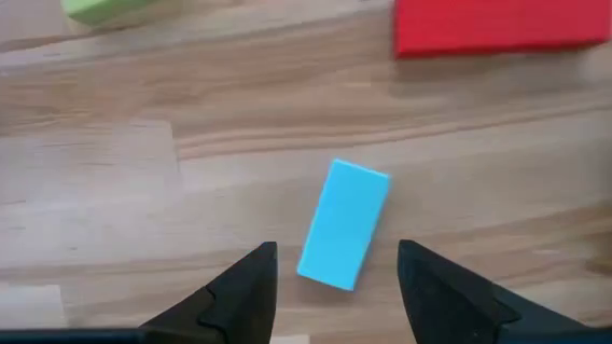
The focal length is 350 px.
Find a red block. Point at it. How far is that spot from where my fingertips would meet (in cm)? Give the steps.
Where the fingertips would meet: pixel (342, 254), depth ≈ 10.9 cm
Red block: pixel (442, 26), depth ≈ 15.3 cm
Ahead = object depth - fingertip depth = 15.3 - 10.9 = 4.4 cm
Right of the fingertips ≈ 4.8 cm
Down from the fingertips ≈ -9.3 cm
Total distance = sqrt(ahead^2 + right^2 + down^2) = sqrt(4.4^2 + 4.8^2 + (-9.3)^2) = 11.4 cm
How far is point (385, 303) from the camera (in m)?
0.187
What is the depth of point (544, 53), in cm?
16.2
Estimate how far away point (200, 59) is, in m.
0.179
